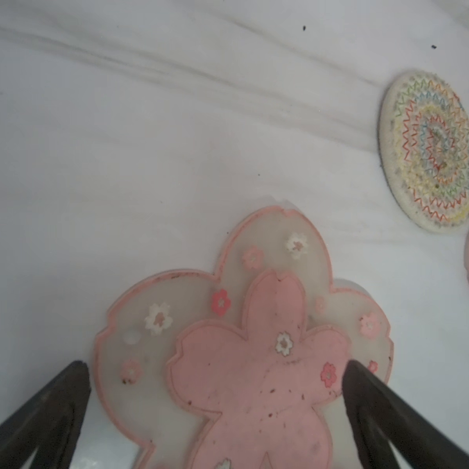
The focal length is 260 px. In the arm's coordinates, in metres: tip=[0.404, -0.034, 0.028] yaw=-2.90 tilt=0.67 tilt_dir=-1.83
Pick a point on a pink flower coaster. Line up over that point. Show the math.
Pink flower coaster: pixel (223, 352)
Going straight down, the gripper lands at: (195, 359)
Error right in the picture ≈ 0.014 m
Error up in the picture ≈ 0.001 m
Picture right, in the arm's axes = (cos(yaw), sin(yaw)) = (cos(-2.90), sin(-2.90)) = (-0.971, -0.239)
Picture up, in the arm's axes = (-sin(yaw), cos(yaw)) = (0.239, -0.971)
Move = error right × picture right + error up × picture up = 0.014 × (-0.971, -0.239) + 0.001 × (0.239, -0.971) = (-0.013, -0.004) m
Target = tip + move = (0.404, -0.034) + (-0.013, -0.004) = (0.391, -0.038) m
Length of the move = √((-0.013)² + (-0.004)²) = 0.014 m
Lined up already (within 0.02 m)? 0.014 < 0.02, so yes
